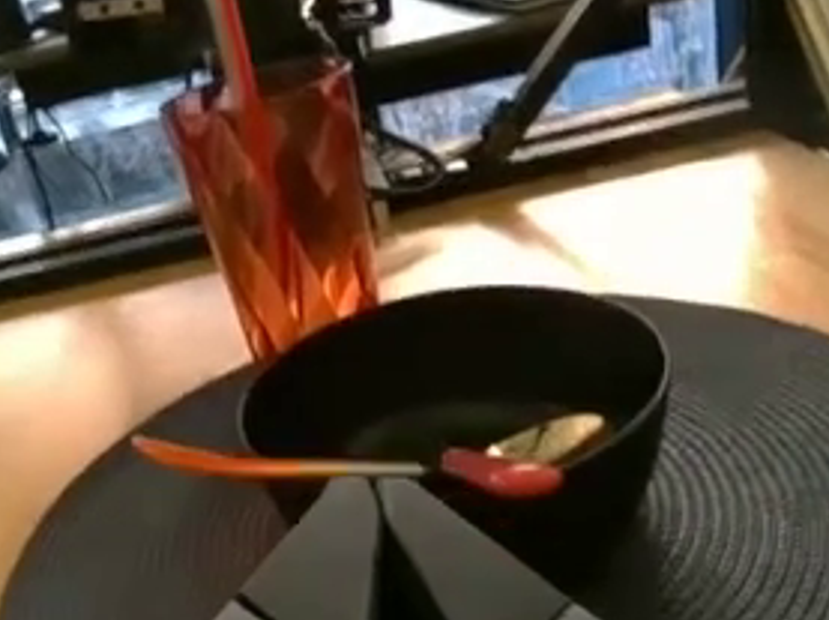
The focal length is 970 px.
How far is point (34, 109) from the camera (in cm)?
113.8
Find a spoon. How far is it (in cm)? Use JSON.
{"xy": [510, 468], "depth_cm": 30.2}
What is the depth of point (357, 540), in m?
0.085
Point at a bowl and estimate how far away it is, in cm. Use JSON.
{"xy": [450, 369], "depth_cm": 44.2}
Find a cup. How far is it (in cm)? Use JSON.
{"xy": [285, 211], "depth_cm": 43.8}
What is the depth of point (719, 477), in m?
0.363
